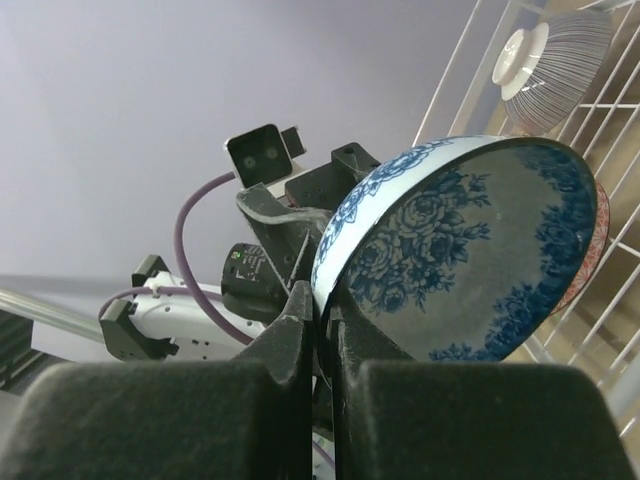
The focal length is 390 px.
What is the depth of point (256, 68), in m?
0.685
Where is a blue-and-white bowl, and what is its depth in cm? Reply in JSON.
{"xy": [458, 244], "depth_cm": 17.0}
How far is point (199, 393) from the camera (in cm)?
3.3
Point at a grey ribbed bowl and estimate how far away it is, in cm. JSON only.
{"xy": [578, 40], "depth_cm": 31.5}
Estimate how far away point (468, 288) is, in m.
0.178
